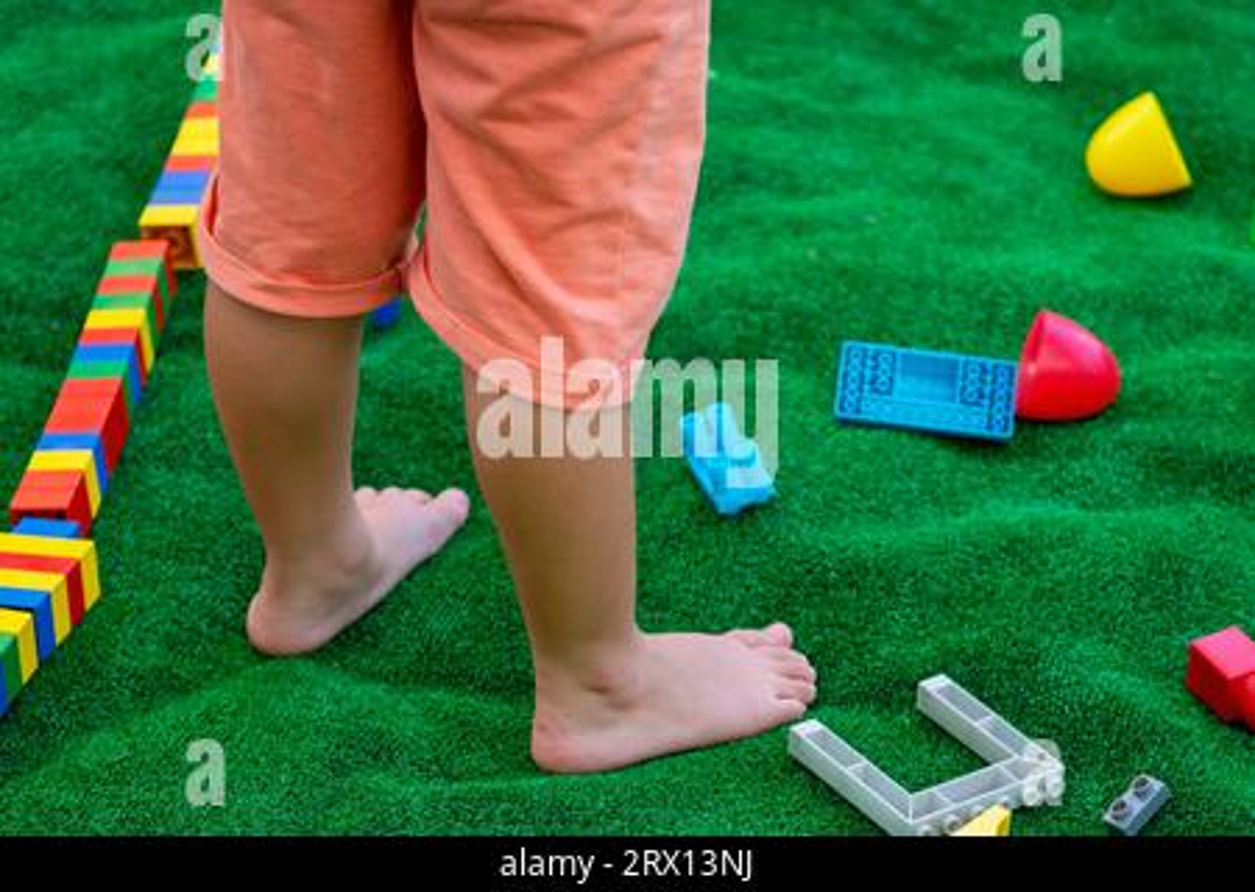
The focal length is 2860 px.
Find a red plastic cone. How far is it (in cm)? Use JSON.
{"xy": [1063, 372], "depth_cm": 173.7}
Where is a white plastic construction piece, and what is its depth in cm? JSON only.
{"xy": [946, 798], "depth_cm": 144.9}
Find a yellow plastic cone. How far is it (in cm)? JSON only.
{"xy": [1136, 151], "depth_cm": 195.8}
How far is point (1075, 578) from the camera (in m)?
1.596
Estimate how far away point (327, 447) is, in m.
1.499
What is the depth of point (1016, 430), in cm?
174.4
